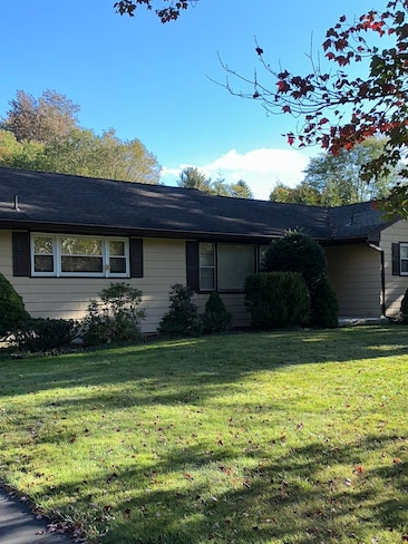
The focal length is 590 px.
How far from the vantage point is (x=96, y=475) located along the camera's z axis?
14.8 feet

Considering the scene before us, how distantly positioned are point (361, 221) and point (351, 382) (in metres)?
12.9

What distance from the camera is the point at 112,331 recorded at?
1360cm

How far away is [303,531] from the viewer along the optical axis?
343 cm

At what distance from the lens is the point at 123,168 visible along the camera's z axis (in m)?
41.3

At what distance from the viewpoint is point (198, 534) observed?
3450mm

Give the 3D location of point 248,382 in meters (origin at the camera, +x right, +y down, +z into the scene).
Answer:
(0.62, 1.56, 8.15)

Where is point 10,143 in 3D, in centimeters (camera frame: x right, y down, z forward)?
(-1132, -751, 3534)

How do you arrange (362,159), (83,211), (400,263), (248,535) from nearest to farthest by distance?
(248,535), (83,211), (400,263), (362,159)

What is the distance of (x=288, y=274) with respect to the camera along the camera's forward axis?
51.4 feet

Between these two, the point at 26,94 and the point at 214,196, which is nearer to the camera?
the point at 214,196

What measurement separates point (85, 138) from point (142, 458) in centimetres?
3685

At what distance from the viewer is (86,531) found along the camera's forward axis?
3.62 meters

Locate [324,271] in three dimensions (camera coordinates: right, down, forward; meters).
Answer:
(3.47, -0.01, 16.60)

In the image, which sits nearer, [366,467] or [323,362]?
[366,467]

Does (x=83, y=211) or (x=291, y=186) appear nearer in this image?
(x=83, y=211)

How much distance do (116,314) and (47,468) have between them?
9.05 m

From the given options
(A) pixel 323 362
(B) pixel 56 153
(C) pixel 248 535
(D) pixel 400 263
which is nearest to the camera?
(C) pixel 248 535

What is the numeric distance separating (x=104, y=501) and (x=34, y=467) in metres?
1.05

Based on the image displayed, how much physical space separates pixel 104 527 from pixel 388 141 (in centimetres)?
318

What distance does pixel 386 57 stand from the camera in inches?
149

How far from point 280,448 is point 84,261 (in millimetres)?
10839

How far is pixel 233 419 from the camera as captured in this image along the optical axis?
20.0 feet
